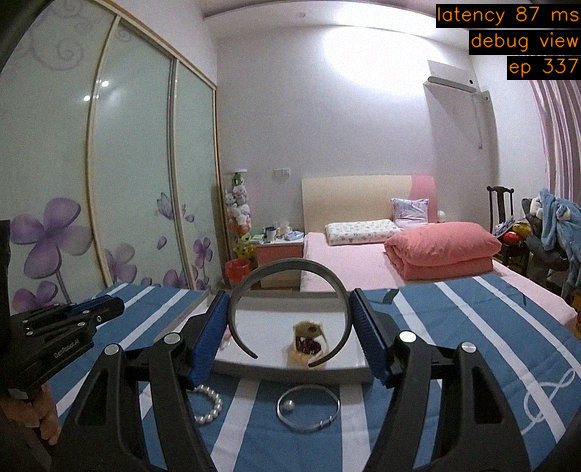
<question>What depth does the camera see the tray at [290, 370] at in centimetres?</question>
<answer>Approx. 23 cm</answer>
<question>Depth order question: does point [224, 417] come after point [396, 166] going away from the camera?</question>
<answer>No</answer>
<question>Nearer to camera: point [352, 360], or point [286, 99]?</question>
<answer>Point [352, 360]</answer>
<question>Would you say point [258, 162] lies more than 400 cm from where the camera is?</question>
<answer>No</answer>
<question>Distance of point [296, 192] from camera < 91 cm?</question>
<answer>No</answer>
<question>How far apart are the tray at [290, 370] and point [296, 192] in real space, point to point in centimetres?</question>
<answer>Approx. 213 cm</answer>
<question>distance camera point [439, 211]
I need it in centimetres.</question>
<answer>Approx. 213 cm</answer>
